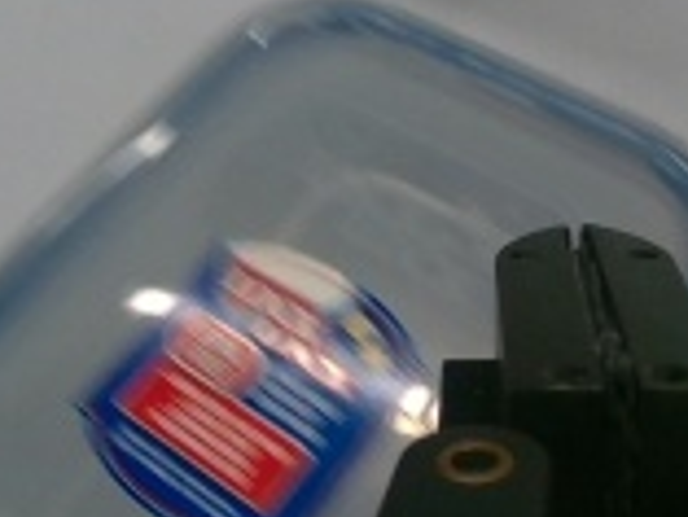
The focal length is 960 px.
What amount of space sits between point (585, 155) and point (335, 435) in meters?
0.10

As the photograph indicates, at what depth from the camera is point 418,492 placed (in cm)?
6.8

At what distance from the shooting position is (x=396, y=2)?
23.1cm

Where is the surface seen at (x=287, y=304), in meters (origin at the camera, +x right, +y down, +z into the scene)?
(-0.007, 0.006, 0.136)

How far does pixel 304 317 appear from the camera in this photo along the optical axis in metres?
0.13

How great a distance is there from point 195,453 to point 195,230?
0.112ft

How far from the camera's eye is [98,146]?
0.23 meters

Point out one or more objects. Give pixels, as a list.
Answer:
- lid [6, 453]

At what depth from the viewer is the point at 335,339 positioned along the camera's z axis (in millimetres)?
132

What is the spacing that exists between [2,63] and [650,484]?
0.690 feet

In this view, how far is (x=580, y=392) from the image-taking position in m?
0.07

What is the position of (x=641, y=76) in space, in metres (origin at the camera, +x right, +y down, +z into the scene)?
(0.067, -0.041, 0.206)

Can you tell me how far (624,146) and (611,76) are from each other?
20 millimetres

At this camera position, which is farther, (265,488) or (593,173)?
(593,173)

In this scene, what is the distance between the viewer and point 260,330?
13.4 centimetres

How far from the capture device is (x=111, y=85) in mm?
234

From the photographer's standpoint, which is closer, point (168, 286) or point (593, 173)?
point (168, 286)
